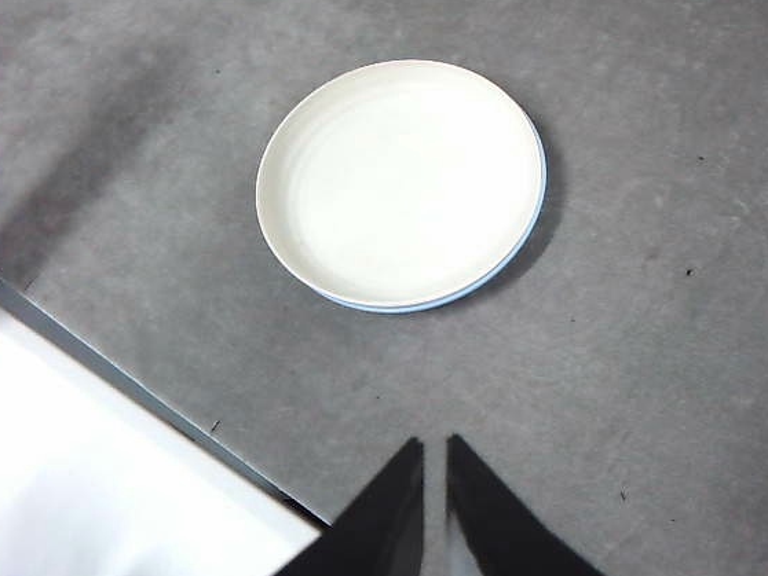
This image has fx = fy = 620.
the white plate @ <401, 180>, width
Tell me briefly.
Answer:
Edge to edge, the white plate @ <401, 180> spans 197 millimeters.
